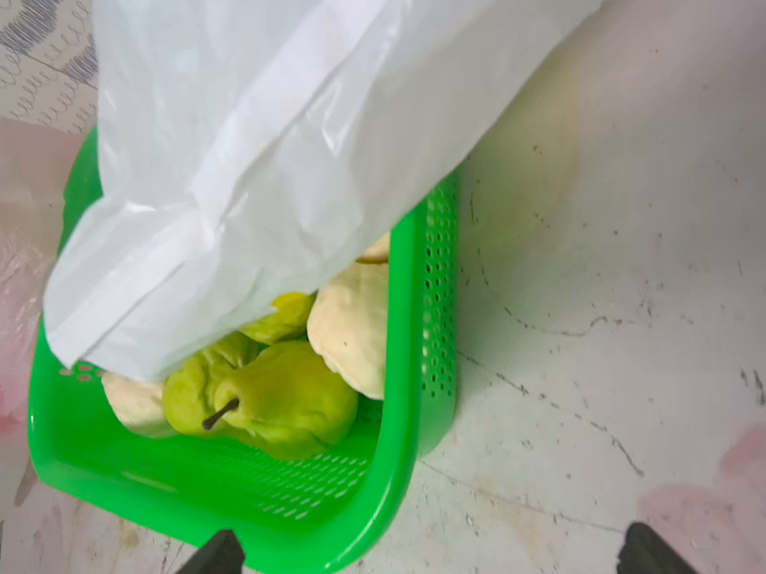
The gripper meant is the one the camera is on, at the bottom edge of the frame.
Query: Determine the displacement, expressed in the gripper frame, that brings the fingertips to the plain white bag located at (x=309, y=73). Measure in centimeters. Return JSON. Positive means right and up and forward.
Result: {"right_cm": -2.9, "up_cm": 8.3, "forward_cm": 5.8}
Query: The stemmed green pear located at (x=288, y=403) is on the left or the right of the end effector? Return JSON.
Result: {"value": "left"}
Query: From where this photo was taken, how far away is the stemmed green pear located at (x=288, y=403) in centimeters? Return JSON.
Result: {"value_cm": 24.2}
